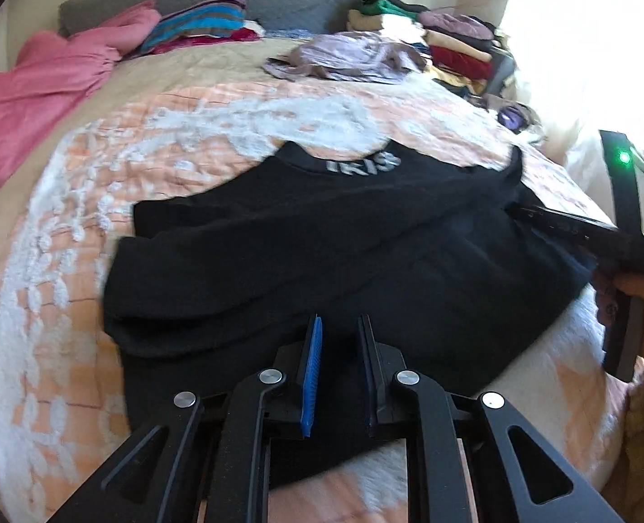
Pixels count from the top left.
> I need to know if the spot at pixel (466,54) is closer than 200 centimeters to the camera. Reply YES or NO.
YES.
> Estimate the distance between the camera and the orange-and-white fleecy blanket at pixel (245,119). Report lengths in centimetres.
33.5 centimeters.
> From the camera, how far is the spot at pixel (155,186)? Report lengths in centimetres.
22.0 centimeters.
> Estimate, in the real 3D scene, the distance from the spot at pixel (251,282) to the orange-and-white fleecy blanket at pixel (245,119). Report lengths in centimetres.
29.1 centimeters.
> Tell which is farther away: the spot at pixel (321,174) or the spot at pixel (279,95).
The spot at pixel (279,95).
